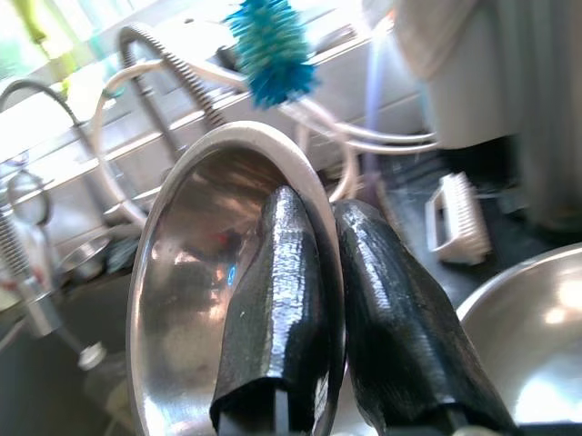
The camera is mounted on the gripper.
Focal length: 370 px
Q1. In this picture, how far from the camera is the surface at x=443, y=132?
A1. 31.3 cm.

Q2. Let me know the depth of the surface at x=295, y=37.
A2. 26.0 cm.

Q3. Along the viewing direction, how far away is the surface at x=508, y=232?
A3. 25.7 cm.

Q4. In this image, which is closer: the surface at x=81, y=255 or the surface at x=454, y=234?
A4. The surface at x=454, y=234.

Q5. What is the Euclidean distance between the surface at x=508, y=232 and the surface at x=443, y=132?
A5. 10.4 cm.

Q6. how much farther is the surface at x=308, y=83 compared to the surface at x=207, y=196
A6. 10.8 cm.

